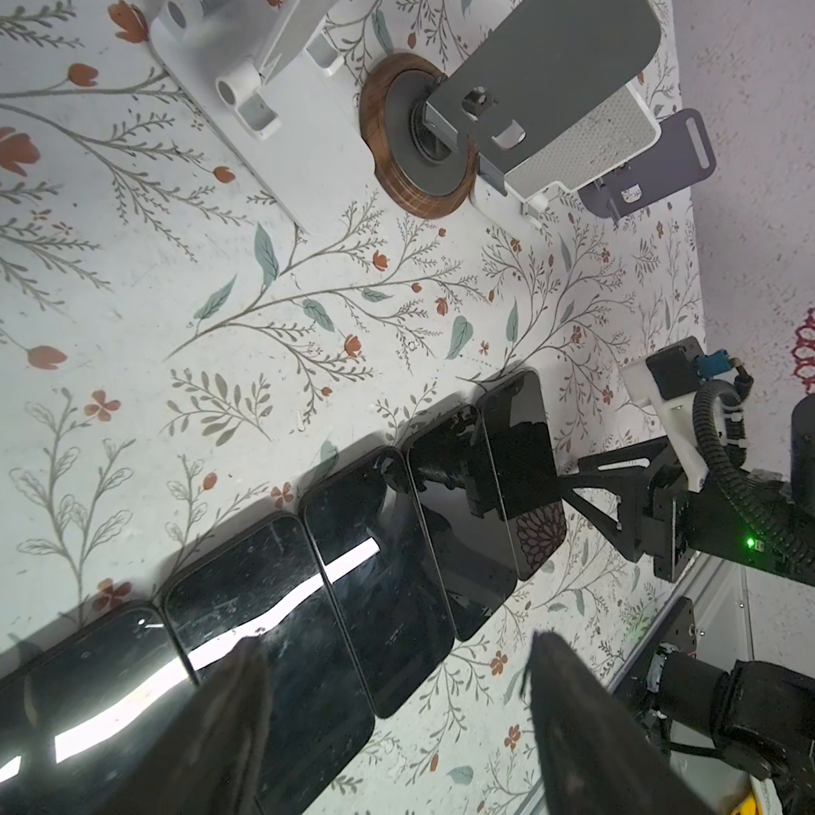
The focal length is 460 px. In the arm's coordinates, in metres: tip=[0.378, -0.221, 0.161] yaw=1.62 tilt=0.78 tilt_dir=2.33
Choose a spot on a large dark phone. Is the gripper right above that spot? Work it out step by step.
Large dark phone: pixel (446, 451)
Where the gripper would land: (195, 513)
Gap right in the image ≈ 0.154 m
Gap up in the image ≈ 0.017 m
Image right, in the arm's axes = (cos(yaw), sin(yaw)) = (cos(1.62), sin(1.62)) = (-0.049, 0.999)
Image up, in the arm's axes = (-sin(yaw), cos(yaw)) = (-0.999, -0.049)
Move = gap right × image right + gap up × image up = 0.154 × (-0.049, 0.999) + 0.017 × (-0.999, -0.049) = (-0.025, 0.153) m
New position = tip + move = (0.378, -0.221) + (-0.025, 0.153) = (0.353, -0.068) m
Length of the move = √((-0.025)² + 0.153²) = 0.155 m
Lined up (within 0.02 m)? 0.155 ≥ 0.02, so no
